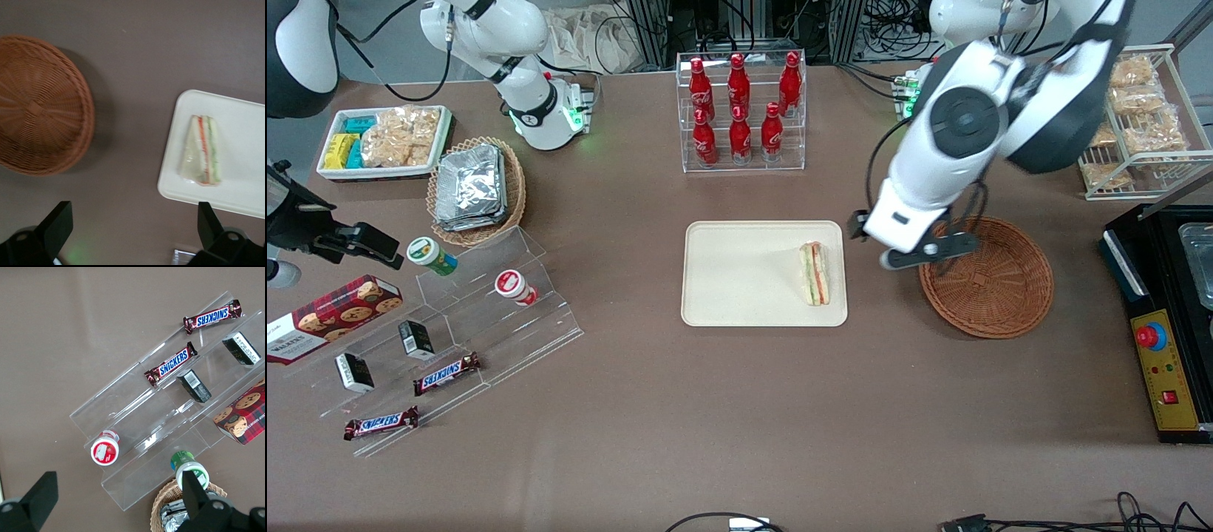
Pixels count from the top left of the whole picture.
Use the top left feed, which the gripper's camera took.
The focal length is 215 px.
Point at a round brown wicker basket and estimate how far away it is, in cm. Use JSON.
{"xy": [27, 104], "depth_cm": 47.7}
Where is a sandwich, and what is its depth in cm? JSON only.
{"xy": [203, 152], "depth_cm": 42.4}
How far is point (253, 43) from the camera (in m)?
0.420
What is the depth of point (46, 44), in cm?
39.7
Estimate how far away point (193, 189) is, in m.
0.514
